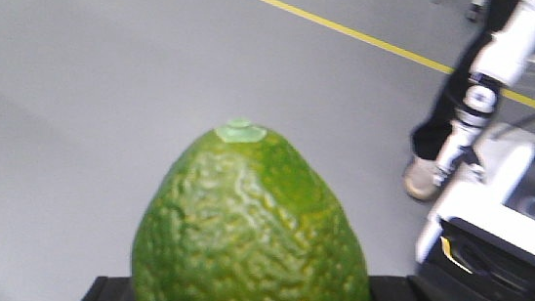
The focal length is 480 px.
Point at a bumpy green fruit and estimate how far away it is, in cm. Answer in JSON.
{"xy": [252, 268], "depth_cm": 9.3}
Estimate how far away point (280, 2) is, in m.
2.52
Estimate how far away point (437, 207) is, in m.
1.23
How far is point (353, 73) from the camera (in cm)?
207.0
